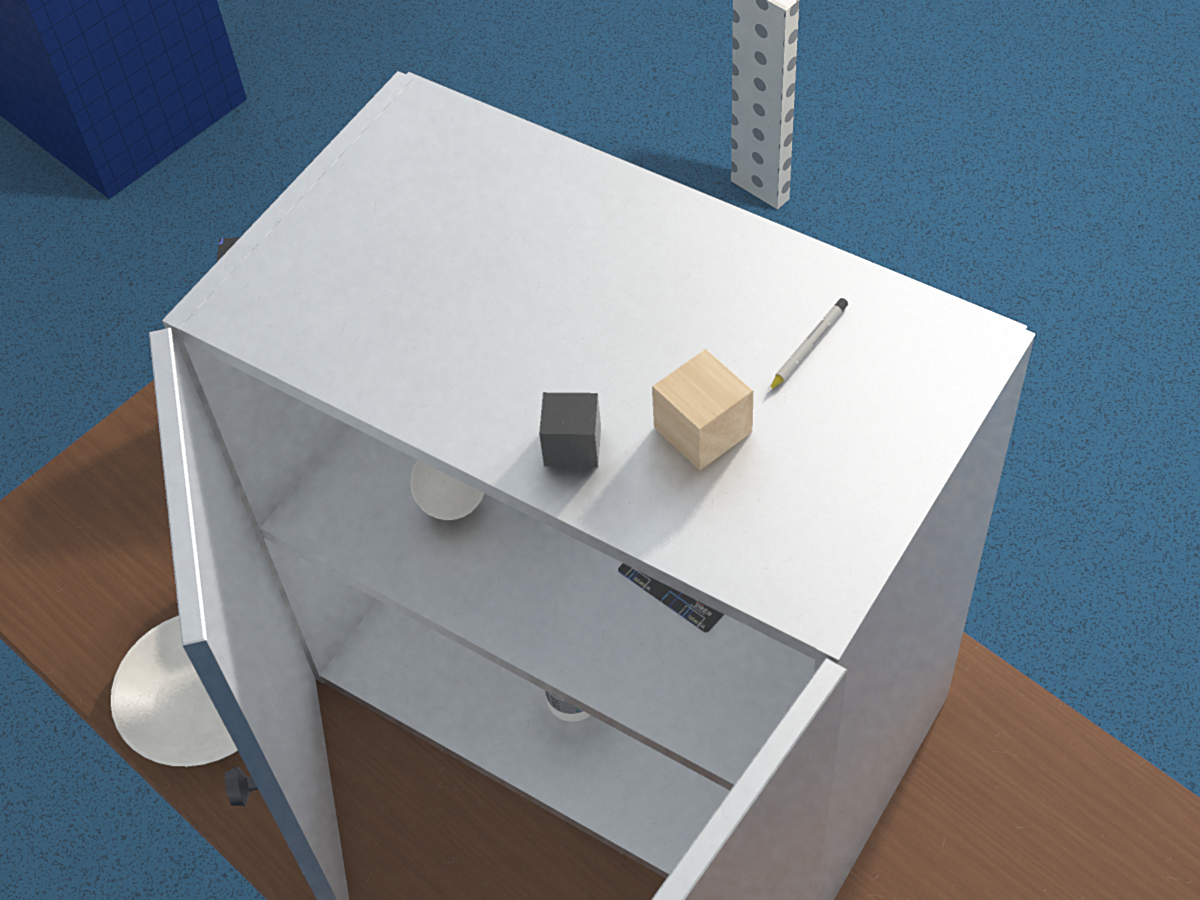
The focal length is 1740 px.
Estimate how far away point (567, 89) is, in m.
3.268
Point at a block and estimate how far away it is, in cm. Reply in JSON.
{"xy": [570, 429], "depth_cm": 102.6}
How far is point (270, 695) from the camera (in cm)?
122.2
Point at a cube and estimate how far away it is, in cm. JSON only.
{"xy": [702, 409], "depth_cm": 101.9}
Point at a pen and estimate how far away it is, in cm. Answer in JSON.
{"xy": [809, 342], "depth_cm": 108.8}
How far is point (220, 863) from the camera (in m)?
2.428
